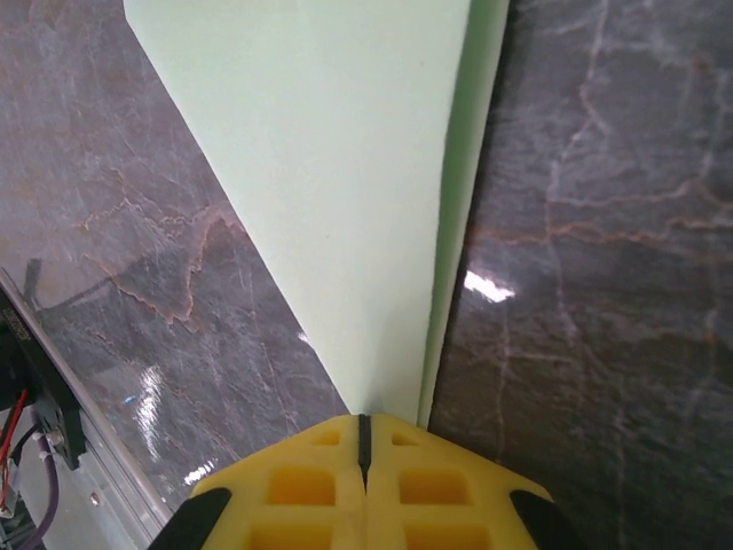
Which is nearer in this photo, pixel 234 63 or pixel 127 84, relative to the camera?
pixel 234 63

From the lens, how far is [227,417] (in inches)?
5.58

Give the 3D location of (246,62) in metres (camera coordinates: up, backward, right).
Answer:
(0.041, -0.087, -0.024)

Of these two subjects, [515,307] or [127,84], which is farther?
[127,84]

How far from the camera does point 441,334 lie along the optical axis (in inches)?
2.94

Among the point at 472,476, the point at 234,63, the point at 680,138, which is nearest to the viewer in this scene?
the point at 680,138

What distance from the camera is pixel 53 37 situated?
15.4 cm

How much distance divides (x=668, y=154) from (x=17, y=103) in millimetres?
254

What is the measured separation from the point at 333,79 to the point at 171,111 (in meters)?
0.06

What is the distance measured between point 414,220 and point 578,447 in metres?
0.04

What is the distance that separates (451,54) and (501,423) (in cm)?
5.6

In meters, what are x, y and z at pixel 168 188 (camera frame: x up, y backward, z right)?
(0.024, -0.127, -0.058)

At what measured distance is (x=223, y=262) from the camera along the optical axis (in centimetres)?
11.7

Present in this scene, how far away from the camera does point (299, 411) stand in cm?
11.2

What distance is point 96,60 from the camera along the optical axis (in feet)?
0.45

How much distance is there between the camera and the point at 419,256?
0.236ft

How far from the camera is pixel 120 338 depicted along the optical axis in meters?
0.19
